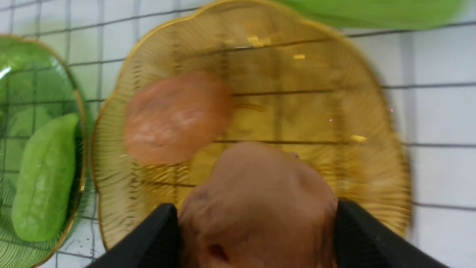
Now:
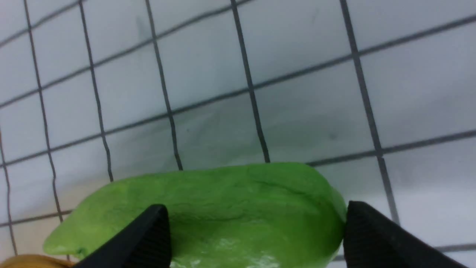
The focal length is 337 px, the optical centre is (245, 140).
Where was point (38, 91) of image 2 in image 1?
out of view
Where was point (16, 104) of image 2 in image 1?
out of view
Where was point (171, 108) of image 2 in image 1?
out of view
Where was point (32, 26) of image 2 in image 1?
out of view
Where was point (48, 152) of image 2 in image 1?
out of view
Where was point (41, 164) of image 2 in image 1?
out of view
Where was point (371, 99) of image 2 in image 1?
out of view
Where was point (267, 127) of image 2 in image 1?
out of view
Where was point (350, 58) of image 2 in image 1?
out of view
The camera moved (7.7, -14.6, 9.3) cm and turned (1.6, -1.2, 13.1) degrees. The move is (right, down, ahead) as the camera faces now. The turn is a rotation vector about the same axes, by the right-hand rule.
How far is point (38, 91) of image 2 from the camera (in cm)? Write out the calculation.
Same point in image 1: out of view, so can't triangulate
Estimated depth ≈ 20.9 cm
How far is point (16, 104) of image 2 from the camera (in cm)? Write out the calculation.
Same point in image 1: out of view, so can't triangulate
Estimated depth ≈ 21.8 cm
